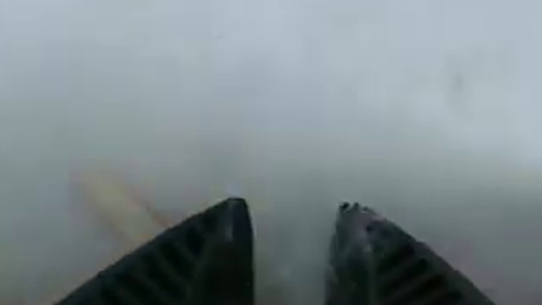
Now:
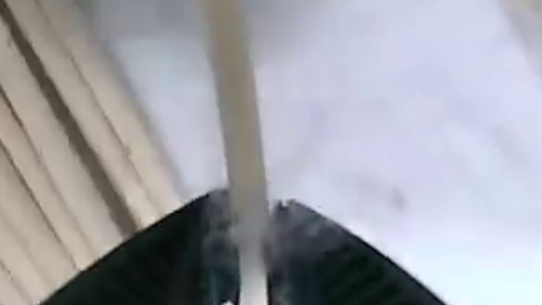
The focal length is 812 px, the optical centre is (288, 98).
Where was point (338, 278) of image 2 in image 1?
on the gripper
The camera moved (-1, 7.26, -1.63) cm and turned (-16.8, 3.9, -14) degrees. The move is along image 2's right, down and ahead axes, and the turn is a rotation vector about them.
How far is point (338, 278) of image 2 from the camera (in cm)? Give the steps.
Match in image 1: it moves with the camera, so can't triangulate
Depth ≈ 11.5 cm
